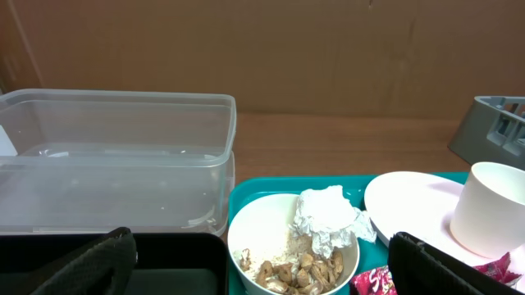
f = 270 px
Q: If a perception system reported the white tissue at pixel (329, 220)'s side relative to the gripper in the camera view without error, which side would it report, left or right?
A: Right.
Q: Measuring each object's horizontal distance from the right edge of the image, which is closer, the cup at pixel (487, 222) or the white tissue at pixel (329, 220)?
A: The cup.
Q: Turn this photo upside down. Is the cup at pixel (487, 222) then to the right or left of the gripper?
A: Left.
